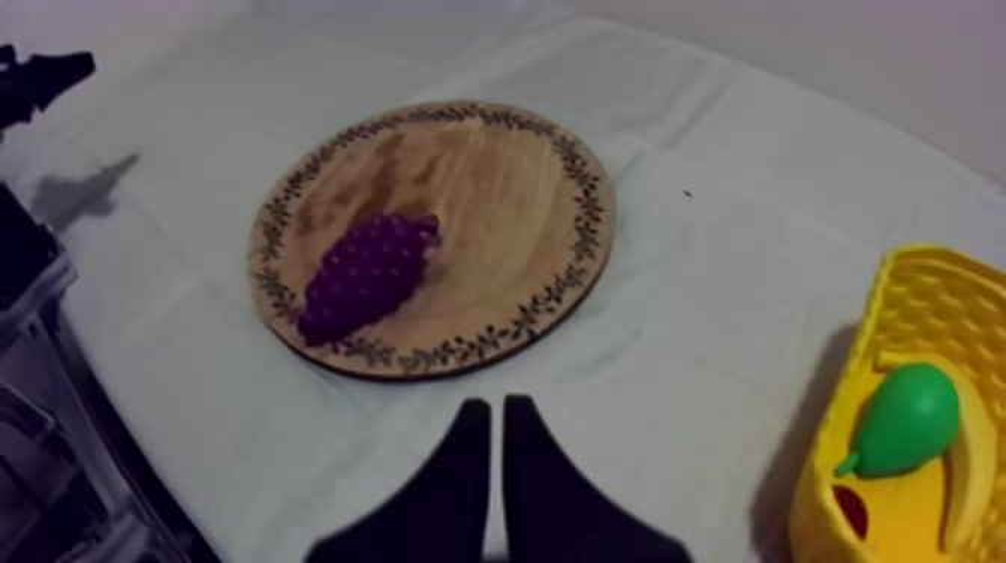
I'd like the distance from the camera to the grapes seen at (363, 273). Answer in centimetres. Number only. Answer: 38.3
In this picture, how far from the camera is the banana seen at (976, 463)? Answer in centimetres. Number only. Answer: 28.4
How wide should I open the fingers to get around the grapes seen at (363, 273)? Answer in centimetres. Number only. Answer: 6.3
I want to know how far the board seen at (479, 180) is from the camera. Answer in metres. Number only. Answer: 0.496
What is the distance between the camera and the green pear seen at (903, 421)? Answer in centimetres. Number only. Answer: 29.2
